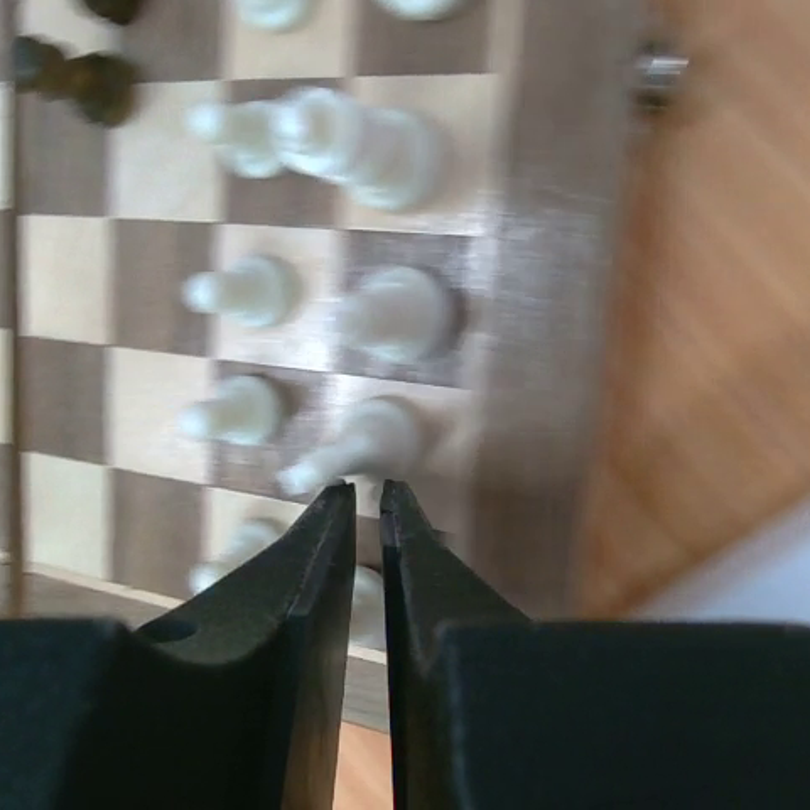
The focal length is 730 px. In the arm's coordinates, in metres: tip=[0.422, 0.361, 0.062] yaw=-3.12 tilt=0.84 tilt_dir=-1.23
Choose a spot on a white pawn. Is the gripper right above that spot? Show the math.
White pawn: pixel (247, 294)
Spot straight below the gripper: (384, 487)
Offset right in the image ~ -0.030 m
Offset up in the image ~ 0.042 m
Image right, in the arm's axes = (cos(yaw), sin(yaw)) = (cos(-3.12), sin(-3.12)) = (-1.000, -0.022)
Image up, in the arm's axes = (-sin(yaw), cos(yaw)) = (0.022, -1.000)
Move = offset right * image right + offset up * image up = -0.030 * (-1.000, -0.022) + 0.042 * (0.022, -1.000) = (0.031, -0.041) m
Target = tip + move = (0.422, 0.361) + (0.031, -0.041) = (0.453, 0.320) m
Length of the move = sqrt(0.031**2 + (-0.041)**2) = 0.051 m
Lined up (within 0.02 m)? 0.051 >= 0.02, so no
